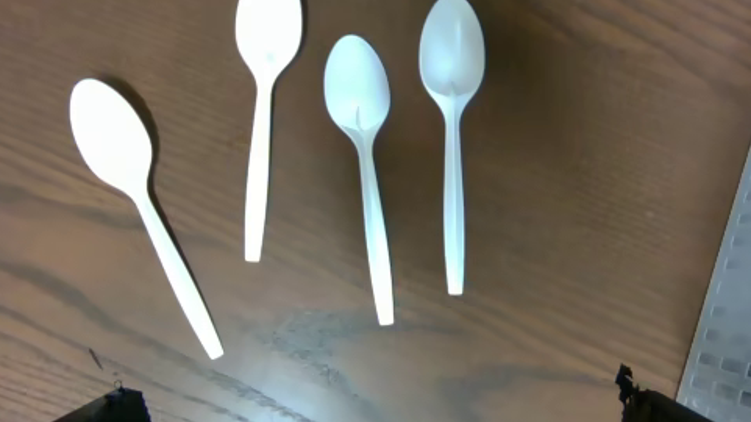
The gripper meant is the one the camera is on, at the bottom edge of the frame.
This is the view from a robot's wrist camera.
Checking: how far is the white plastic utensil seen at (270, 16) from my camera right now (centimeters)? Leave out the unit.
28.7
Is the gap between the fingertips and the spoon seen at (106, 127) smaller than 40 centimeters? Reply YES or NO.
YES
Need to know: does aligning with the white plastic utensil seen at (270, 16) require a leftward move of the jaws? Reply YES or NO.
YES
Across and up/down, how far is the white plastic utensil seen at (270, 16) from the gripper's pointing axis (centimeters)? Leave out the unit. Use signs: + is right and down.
(-6.2, -5.9)
